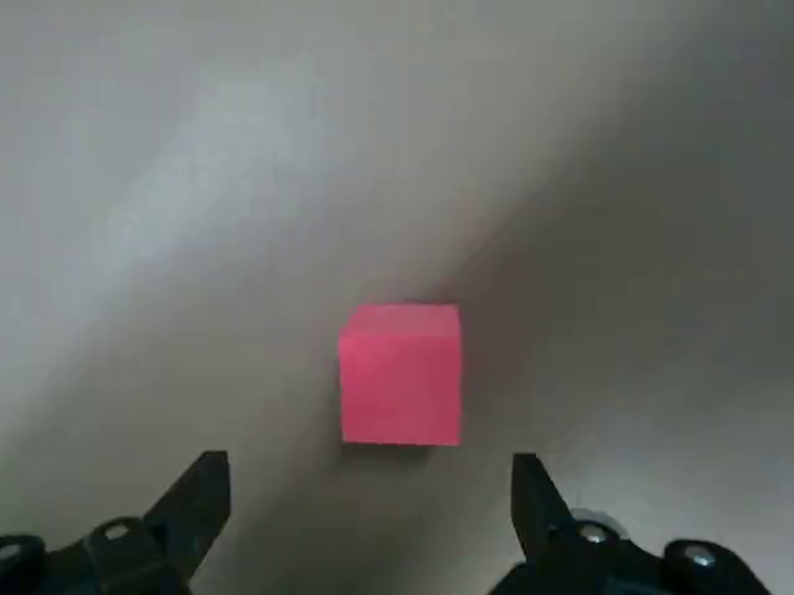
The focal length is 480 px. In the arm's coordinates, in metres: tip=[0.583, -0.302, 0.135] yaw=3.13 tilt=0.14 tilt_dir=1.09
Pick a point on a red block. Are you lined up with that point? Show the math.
Red block: at (401, 366)
Where the gripper would land: (394, 371)
Offset right in the image ≈ 0.003 m
Offset up in the image ≈ 0.003 m
Image right, in the arm's axes = (cos(yaw), sin(yaw)) = (cos(3.13), sin(3.13)) = (-1.000, 0.012)
Image up, in the arm's axes = (-sin(yaw), cos(yaw)) = (-0.012, -1.000)
Move = offset right × image right + offset up × image up = 0.003 × (-1.000, 0.012) + 0.003 × (-0.012, -1.000) = (-0.003, -0.003) m
New position = tip + move = (0.583, -0.302) + (-0.003, -0.003) = (0.580, -0.305) m
Length of the move = √((-0.003)² + (-0.003)²) = 0.004 m
Lined up (within 0.02 m)? 0.004 < 0.02, so yes
